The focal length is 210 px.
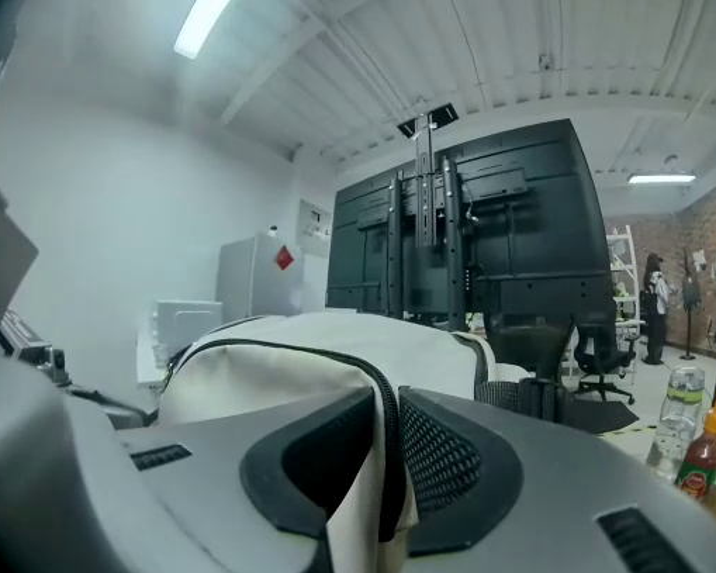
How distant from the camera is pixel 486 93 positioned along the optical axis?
1.341 meters

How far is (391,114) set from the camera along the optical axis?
183.8cm

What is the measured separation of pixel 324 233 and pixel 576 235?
2.369m

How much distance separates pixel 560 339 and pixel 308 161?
9.764 ft

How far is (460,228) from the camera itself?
574mm

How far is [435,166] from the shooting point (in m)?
0.680

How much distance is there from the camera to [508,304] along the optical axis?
0.536 meters

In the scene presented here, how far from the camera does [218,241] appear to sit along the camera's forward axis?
1776 millimetres

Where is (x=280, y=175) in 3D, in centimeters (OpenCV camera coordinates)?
(-91.3, -125.9, 224.3)

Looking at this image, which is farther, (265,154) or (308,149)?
(308,149)

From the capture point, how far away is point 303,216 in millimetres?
2312

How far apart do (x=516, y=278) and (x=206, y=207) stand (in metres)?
2.301

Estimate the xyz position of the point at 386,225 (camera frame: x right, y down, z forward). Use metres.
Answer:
(0.112, -0.248, 0.839)

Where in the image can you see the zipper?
[388, 411]

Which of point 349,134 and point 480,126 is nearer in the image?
point 480,126

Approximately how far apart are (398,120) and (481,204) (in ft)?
6.653

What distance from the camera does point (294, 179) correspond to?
7.574 ft

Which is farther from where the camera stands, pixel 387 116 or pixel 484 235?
pixel 387 116
